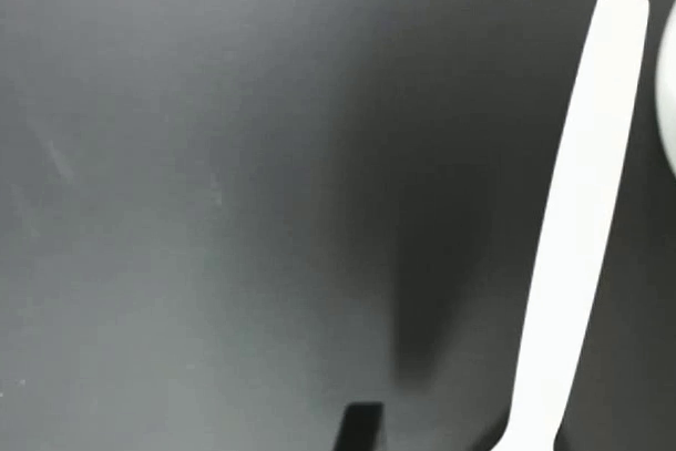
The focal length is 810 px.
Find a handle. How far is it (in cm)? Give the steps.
Location: (587, 170)
Edges: (546, 209), (611, 222)
Size in the image = √((611 - 546)² + (222 - 209)²) = 66 px
Physical size ≈ 1.4 cm
Depth = focal length × physical size / size in the image = 810 × 1.4 / 66 = 17.2 cm
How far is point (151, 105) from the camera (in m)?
0.160
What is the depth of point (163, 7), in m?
0.154
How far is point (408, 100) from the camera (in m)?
0.160
